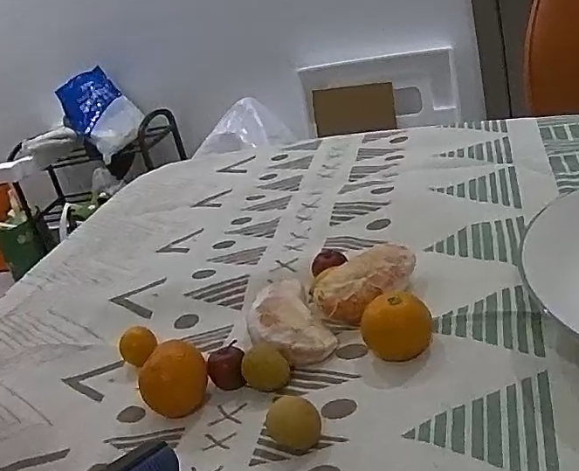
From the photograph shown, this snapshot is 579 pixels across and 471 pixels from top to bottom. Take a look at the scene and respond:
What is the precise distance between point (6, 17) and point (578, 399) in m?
2.382

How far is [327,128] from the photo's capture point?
6.388 feet

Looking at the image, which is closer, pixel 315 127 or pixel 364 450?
pixel 364 450

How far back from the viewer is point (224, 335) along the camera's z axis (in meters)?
0.423

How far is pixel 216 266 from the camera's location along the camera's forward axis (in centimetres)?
49.5

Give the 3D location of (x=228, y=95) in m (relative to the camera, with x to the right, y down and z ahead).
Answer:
(-0.202, -0.448, 2.059)

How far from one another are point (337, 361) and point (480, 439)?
0.346ft

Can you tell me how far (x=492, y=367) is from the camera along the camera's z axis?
0.323m

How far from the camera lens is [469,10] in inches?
67.14

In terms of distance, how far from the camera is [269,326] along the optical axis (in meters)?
0.382

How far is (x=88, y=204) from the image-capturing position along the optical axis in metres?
2.040

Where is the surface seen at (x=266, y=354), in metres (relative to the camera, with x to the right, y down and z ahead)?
(-0.013, 0.065, 0.357)

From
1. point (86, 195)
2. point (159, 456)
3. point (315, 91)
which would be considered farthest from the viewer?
point (86, 195)

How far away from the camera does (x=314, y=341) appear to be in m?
0.371

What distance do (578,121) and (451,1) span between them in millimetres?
1258

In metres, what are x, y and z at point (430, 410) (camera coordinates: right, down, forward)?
(0.069, 0.086, 0.309)

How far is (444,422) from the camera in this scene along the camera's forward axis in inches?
11.78

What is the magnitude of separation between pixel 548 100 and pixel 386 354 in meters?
0.534

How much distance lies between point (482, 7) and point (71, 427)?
1.657 m

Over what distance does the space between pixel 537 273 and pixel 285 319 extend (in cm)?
14.9

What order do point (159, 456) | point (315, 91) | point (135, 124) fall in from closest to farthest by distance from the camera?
point (159, 456) → point (315, 91) → point (135, 124)

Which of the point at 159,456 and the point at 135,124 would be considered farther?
the point at 135,124

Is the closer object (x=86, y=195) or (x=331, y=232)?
(x=331, y=232)
